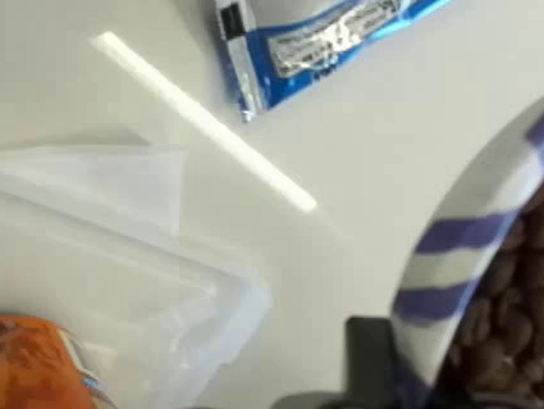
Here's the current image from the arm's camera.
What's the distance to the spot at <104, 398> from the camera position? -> Depth: 320 mm.
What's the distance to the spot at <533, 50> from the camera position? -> Depth: 373 mm.
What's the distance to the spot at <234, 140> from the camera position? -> Depth: 328 mm.
